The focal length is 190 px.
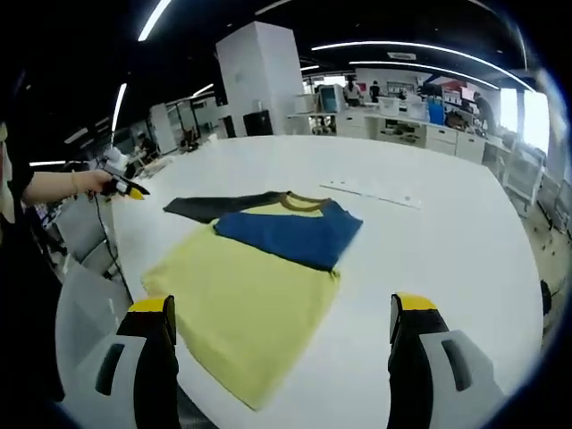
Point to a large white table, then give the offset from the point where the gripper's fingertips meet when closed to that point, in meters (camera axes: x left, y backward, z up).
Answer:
(429,232), offset (-0.302, -0.187, 0.018)

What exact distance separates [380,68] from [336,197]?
6.96 m

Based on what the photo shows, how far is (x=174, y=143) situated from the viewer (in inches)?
208.02

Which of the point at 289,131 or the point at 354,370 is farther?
the point at 289,131

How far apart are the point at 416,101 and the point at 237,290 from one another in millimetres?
2501

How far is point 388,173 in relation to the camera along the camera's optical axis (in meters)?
0.55

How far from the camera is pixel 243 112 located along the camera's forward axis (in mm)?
2905

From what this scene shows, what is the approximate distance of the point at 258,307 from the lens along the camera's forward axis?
0.26 meters

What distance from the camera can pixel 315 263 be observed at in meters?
0.32

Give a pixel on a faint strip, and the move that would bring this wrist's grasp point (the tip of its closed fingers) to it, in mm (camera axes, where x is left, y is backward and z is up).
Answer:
(371, 192), offset (-233, -352, 118)

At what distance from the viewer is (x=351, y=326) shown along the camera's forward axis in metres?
0.21

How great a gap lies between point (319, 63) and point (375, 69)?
197.4 centimetres

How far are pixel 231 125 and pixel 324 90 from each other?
6.641ft

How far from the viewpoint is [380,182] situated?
51.5 cm

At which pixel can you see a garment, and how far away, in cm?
(259, 268), 33.1 cm

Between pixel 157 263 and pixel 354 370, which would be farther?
pixel 157 263

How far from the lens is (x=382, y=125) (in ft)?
11.64

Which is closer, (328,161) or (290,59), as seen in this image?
(328,161)

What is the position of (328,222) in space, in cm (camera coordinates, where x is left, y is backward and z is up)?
(-9.9, -40.2, -1.5)

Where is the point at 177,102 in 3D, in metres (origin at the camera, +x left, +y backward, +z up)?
(3.484, -4.745, 3.741)
